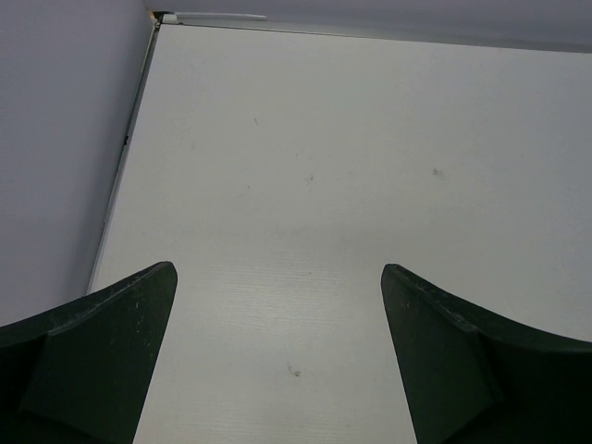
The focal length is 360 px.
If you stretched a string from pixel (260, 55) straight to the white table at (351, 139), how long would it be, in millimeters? Close to 225 mm.
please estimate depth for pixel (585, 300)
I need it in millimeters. Its depth is about 485 mm.
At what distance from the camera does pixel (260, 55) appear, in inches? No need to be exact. Roughly 24 in.
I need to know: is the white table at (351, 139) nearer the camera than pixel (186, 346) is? nope
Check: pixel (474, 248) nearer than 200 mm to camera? nope
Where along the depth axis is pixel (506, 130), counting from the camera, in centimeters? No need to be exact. It's about 57 cm away.
